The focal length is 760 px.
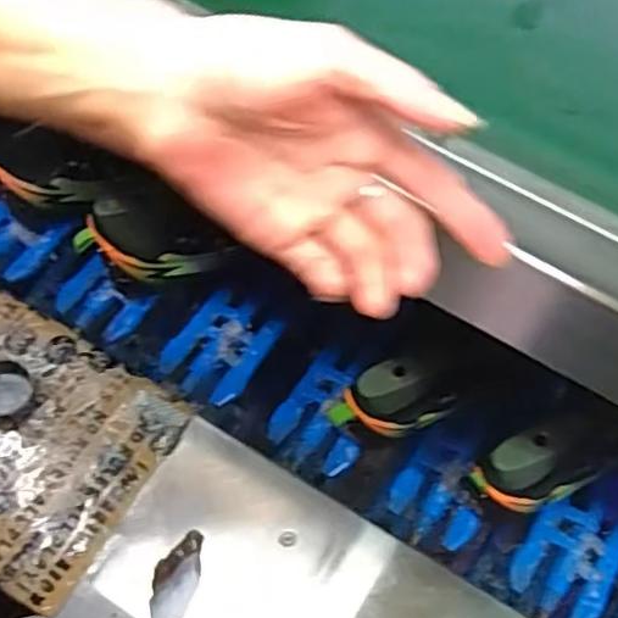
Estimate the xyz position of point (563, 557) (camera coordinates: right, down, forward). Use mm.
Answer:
(248, 243, 716)

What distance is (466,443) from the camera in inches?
30.26

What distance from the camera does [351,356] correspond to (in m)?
0.816

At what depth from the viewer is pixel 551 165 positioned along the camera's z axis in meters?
0.441

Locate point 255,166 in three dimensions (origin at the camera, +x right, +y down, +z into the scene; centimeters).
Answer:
(-2.3, -5.7, 32.9)

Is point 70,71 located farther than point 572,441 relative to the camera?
No

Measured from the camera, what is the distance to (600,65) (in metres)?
0.464

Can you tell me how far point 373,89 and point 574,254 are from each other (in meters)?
0.163

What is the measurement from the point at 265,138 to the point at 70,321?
1.849ft

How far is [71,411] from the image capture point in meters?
0.742

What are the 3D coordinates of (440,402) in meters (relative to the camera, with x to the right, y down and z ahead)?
(0.124, 0.092, 0.719)

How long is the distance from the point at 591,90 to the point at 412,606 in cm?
45.0

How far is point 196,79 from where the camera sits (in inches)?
11.90

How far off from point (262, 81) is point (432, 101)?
64 millimetres

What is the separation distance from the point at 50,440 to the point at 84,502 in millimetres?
73

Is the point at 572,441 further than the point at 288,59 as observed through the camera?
Yes

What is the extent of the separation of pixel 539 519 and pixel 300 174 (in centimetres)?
53.8

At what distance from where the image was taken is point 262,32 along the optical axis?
301mm

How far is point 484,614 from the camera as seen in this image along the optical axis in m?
0.652

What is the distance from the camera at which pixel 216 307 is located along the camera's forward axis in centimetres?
84.6
